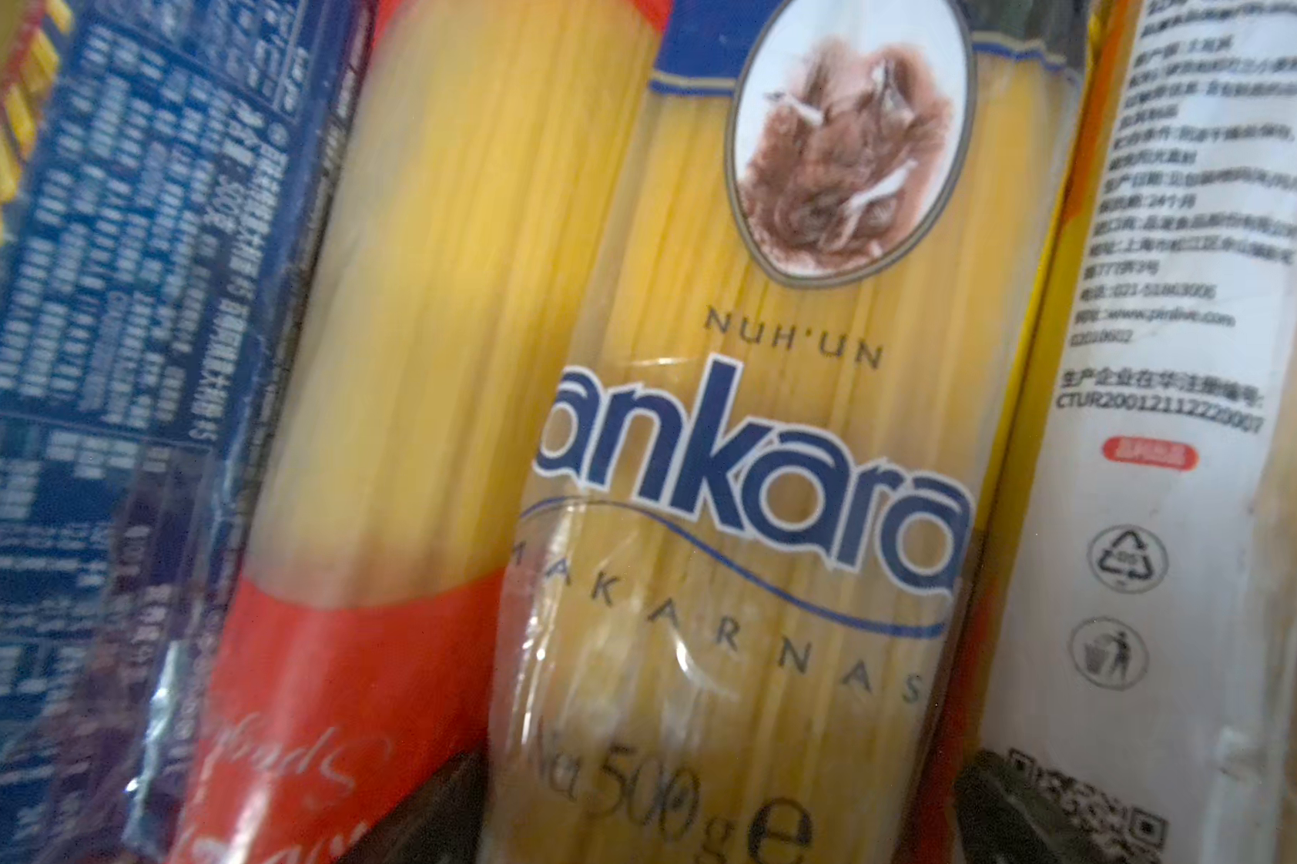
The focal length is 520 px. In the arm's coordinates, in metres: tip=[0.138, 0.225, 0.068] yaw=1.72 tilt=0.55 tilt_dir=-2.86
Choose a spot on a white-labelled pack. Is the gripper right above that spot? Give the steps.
White-labelled pack: pixel (1174, 401)
Going straight down, the gripper lands at: (716, 774)
Error right in the picture ≈ 0.081 m
Error up in the picture ≈ 0.062 m
Picture right, in the arm's axes = (cos(yaw), sin(yaw)) = (cos(1.72), sin(1.72)) = (-0.149, 0.989)
Picture up, in the arm's axes = (-sin(yaw), cos(yaw)) = (-0.989, -0.149)
Move = error right · picture right + error up · picture up = 0.081 · (-0.149, 0.989) + 0.062 · (-0.989, -0.149) = (-0.073, 0.071) m
New position = tip + move = (0.138, 0.225) + (-0.073, 0.071) = (0.065, 0.296) m
Length of the move = √((-0.073)² + 0.071²) = 0.102 m
Lined up (within 0.02 m)? 0.102 ≥ 0.02, so no
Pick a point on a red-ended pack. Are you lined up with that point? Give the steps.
Red-ended pack: pixel (407, 319)
Going straight down, the gripper lands at: (716, 774)
Error right in the picture ≈ -0.055 m
Error up in the picture ≈ 0.077 m
Picture right, in the arm's axes = (cos(yaw), sin(yaw)) = (cos(1.72), sin(1.72)) = (-0.149, 0.989)
Picture up, in the arm's axes = (-sin(yaw), cos(yaw)) = (-0.989, -0.149)
Move = error right · picture right + error up · picture up = -0.055 · (-0.149, 0.989) + 0.077 · (-0.989, -0.149) = (-0.068, -0.066) m
New position = tip + move = (0.138, 0.225) + (-0.068, -0.066) = (0.070, 0.159) m
Length of the move = √((-0.068)² + (-0.066)²) = 0.095 m
Lined up (within 0.02 m)? 0.095 ≥ 0.02, so no
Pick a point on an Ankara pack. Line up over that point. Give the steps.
Ankara pack: pixel (750, 480)
Going straight down, the gripper lands at: (716, 774)
Error right in the picture ≈ 0.007 m
Error up in the picture ≈ 0.048 m
Picture right, in the arm's axes = (cos(yaw), sin(yaw)) = (cos(1.72), sin(1.72)) = (-0.149, 0.989)
Picture up, in the arm's axes = (-sin(yaw), cos(yaw)) = (-0.989, -0.149)
Move = error right · picture right + error up · picture up = 0.007 · (-0.149, 0.989) + 0.048 · (-0.989, -0.149) = (-0.049, 0.000) m
New position = tip + move = (0.138, 0.225) + (-0.049, 0.000) = (0.089, 0.225) m
Length of the move = √((-0.049)² + 0.000²) = 0.049 m
Already lined up (within 0.02 m)? 0.049 ≥ 0.02, so no
